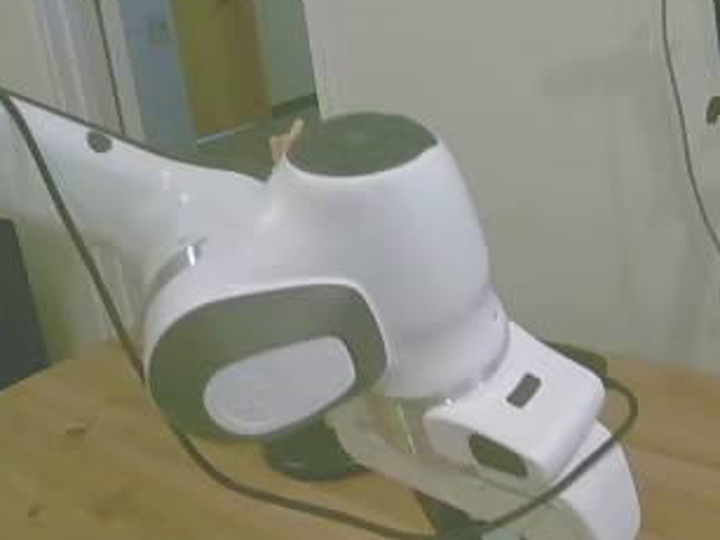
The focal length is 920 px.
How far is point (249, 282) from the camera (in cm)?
42.1
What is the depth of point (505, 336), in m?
0.484
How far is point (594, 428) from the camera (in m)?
0.478
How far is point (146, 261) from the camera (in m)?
0.496
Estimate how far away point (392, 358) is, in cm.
45.4
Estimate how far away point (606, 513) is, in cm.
46.6
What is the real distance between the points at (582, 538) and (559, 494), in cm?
4.1
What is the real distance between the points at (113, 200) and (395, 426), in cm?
19.3
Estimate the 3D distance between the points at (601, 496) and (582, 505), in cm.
1.4
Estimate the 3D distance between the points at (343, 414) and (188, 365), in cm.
18.6
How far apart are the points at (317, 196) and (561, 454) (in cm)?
17.4
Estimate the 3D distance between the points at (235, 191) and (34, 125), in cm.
10.9
